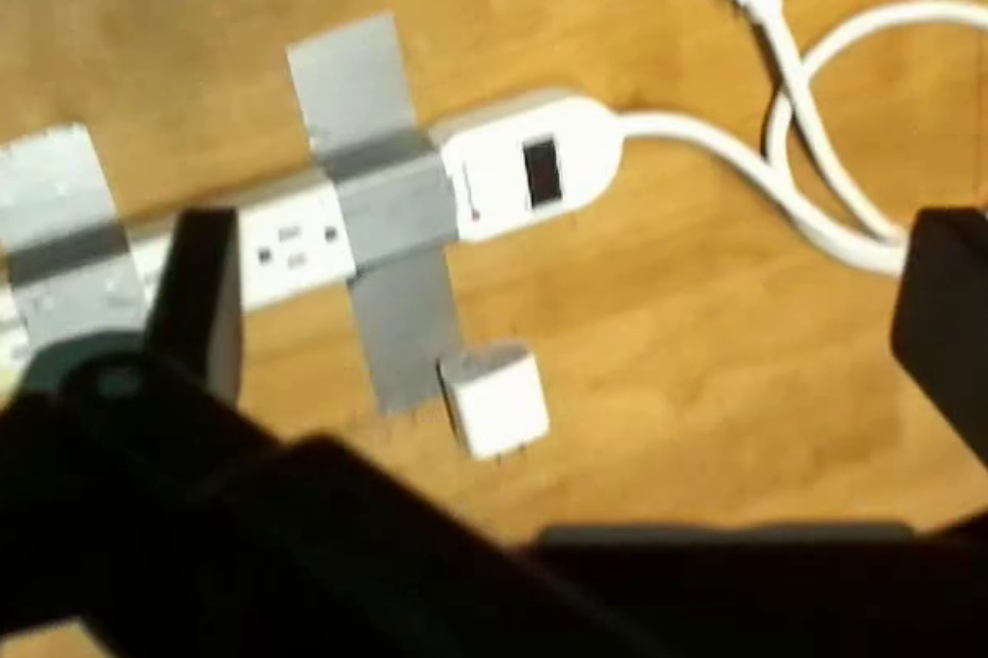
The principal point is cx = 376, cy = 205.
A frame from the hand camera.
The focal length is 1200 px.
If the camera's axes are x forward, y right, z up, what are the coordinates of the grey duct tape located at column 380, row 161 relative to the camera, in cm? (48.7, 0.3, 1.9)
